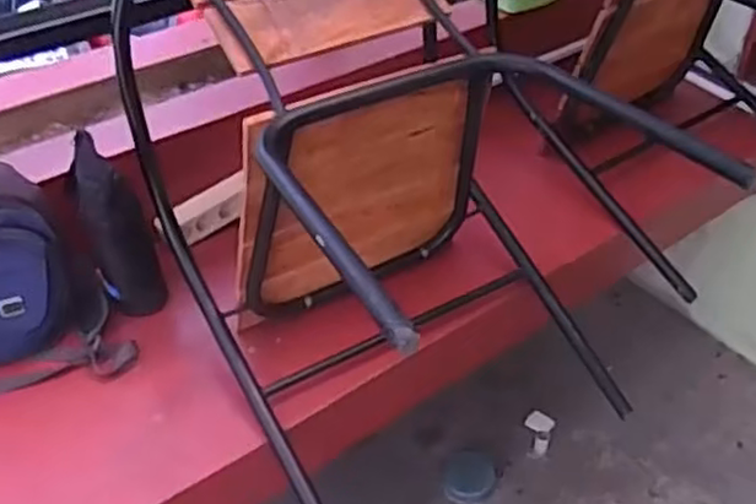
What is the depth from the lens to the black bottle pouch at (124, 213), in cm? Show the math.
Opposite edges: (80, 130), (148, 316)
Real size across the view ≈ 29.3 cm
Size in pixels = √((148 − 80)² + (316 − 130)²) = 198 px
Focal length ≈ 800 px
Distance = focal length × real size ÷ size in pixels = 800 × 29.3 ÷ 198 = 118.4 cm
